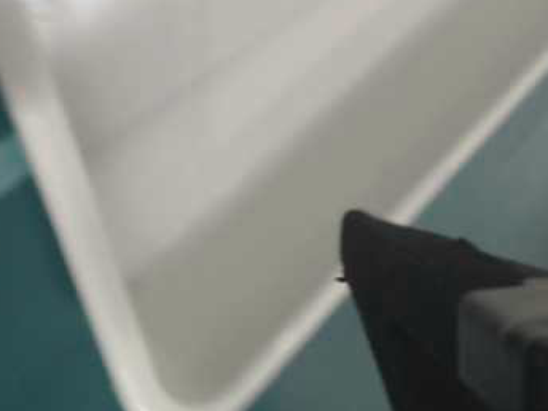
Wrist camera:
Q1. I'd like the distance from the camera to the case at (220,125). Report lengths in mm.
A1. about 300 mm

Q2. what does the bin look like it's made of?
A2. smooth plastic, by the look of it

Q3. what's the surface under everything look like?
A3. It's a plain teal or blue-green surface, quite blurry.

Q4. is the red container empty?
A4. The container is white, not red; it looks empty.

